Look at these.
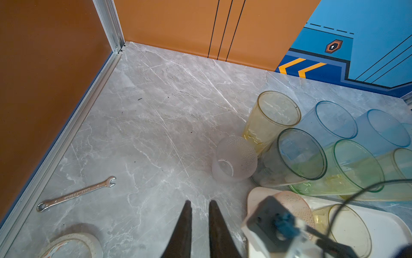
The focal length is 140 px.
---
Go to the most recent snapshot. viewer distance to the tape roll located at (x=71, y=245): 23.4 centimetres
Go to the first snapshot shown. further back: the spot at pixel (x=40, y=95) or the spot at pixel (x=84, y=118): The spot at pixel (x=84, y=118)
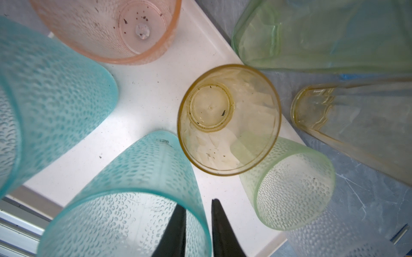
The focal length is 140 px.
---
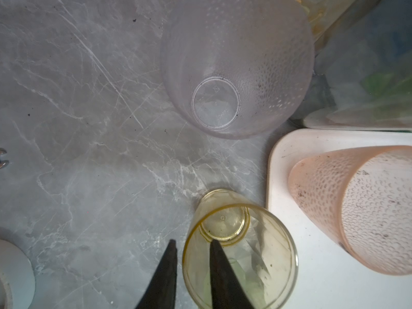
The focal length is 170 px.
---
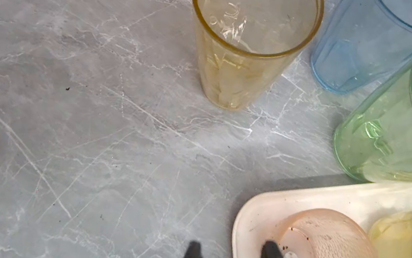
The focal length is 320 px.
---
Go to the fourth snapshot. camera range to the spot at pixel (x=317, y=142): 31.4 centimetres
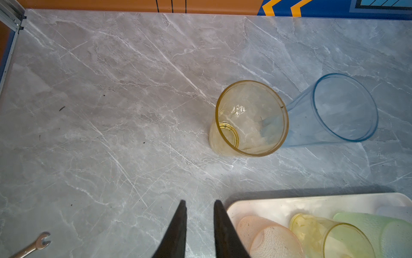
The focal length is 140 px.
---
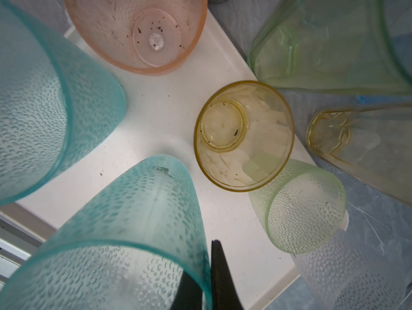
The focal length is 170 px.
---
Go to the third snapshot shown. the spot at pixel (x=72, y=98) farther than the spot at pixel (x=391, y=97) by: 9.4 centimetres
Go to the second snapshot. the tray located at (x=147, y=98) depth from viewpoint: 16.0 centimetres
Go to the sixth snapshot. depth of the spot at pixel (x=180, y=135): 19.1 centimetres
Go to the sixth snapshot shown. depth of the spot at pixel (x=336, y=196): 14.5 centimetres
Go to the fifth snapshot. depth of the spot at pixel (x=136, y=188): 25.9 centimetres
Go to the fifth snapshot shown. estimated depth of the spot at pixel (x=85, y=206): 24.6 centimetres
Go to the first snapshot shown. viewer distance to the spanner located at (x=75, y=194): 28.0 centimetres
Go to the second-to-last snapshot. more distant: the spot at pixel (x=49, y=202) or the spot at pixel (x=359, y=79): The spot at pixel (x=359, y=79)
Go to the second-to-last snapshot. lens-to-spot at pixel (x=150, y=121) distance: 29.2 centimetres
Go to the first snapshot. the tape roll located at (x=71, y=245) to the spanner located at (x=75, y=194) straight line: 8.1 centimetres
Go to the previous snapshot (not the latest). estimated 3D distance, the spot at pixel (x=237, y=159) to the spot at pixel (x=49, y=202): 33.6 centimetres
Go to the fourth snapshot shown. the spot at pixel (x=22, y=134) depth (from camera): 30.2 centimetres
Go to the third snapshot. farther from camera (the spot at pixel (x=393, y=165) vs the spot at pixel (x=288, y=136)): The spot at pixel (x=288, y=136)
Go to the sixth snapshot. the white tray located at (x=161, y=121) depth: 18.4 centimetres
